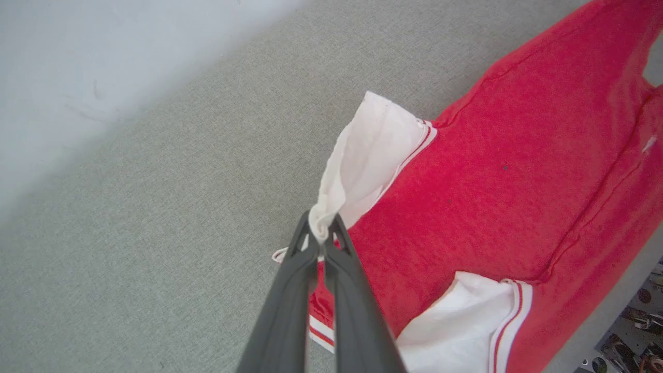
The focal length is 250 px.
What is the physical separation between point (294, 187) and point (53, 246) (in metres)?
0.266

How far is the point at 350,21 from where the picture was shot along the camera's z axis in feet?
1.052

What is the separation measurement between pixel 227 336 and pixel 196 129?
0.704 feet

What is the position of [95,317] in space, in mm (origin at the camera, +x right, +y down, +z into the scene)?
(-228, 134, 232)

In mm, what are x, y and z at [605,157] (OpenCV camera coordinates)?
(276, -22, 238)

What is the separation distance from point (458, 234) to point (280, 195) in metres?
0.170

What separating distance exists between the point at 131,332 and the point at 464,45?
46.8cm

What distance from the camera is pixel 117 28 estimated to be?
0.286 m

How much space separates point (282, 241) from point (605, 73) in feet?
1.304

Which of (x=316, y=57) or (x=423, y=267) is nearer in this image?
(x=423, y=267)

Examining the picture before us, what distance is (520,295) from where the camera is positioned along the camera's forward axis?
203mm

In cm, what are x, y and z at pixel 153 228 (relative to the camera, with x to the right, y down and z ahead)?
(-18.0, 5.0, 25.4)

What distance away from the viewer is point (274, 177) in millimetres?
260

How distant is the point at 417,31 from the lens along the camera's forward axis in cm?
31.1

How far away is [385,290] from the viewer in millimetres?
212

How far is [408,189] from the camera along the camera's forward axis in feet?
0.781

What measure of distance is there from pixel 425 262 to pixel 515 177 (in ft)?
0.396

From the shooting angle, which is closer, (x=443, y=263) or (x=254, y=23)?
(x=443, y=263)

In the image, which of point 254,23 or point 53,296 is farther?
point 254,23

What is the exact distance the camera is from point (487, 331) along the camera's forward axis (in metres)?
0.197

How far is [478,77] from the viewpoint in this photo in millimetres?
283
